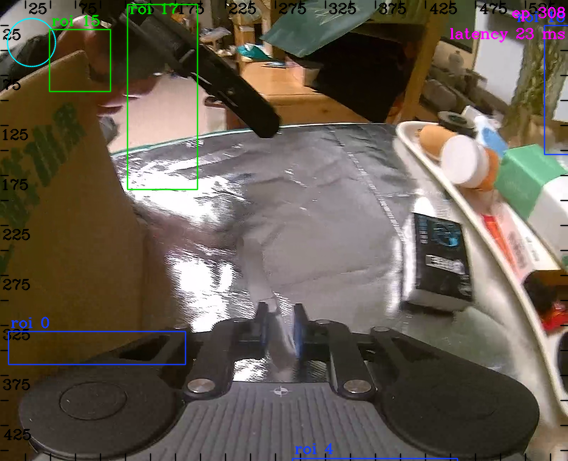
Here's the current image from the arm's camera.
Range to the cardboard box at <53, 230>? around 83 mm
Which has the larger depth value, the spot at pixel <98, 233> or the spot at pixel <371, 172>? the spot at pixel <371, 172>
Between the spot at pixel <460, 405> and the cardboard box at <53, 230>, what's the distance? around 149 mm
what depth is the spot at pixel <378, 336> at around 81 mm
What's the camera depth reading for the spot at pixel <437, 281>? around 151 mm
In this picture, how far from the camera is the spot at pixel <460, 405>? around 41 mm
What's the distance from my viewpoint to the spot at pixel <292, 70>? around 588 mm
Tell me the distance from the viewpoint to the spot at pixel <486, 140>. around 253 mm
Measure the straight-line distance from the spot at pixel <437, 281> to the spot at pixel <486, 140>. around 257 mm
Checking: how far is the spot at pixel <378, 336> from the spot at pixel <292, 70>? around 706 mm
